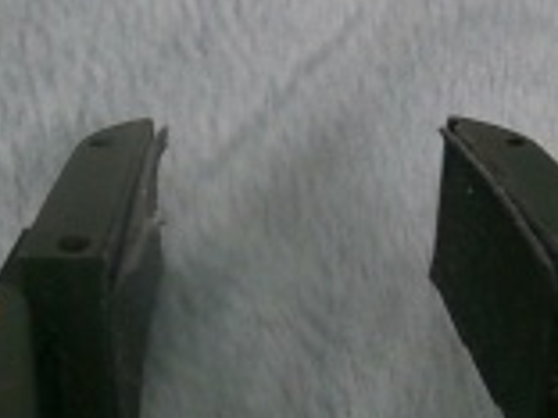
From this vantage point, how far off is the spot at pixel (x=59, y=244)?
Answer:
7.5 cm
From this vantage point, how far off is the spot at pixel (x=470, y=151)?
Answer:
9.4 cm
From this vantage point, how far off is the spot at pixel (x=134, y=219)?
Answer:
8.5 cm
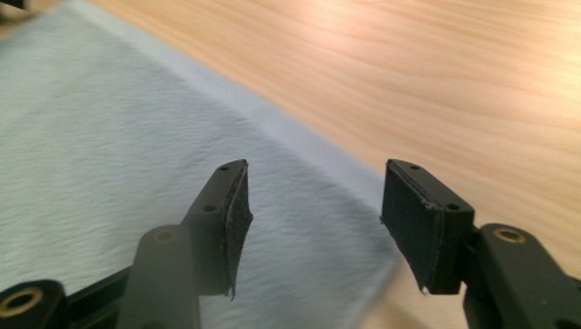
From this vantage point, how far off is the towel at (x=137, y=137)?
Answer:
18.0 cm
From this vantage point, how far off is the spot at pixel (x=230, y=88)?
Answer:
18.8 cm
From this vantage point, how far off is the spot at pixel (x=255, y=189)?
Answer:
14.9 cm
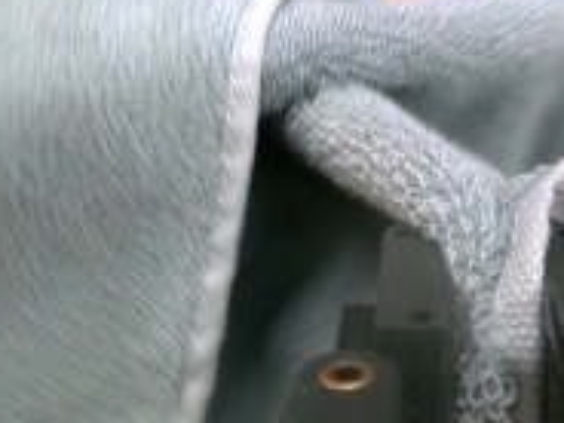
From this vantage point, how far off is the towel at (x=498, y=320)?
Answer:
9.0 cm
From this vantage point, how far off is the spot at pixel (x=10, y=262)?
Answer:
13.8 cm
From this vantage point, how far off is the spot at pixel (x=531, y=240)?
Answer:
9.6 cm
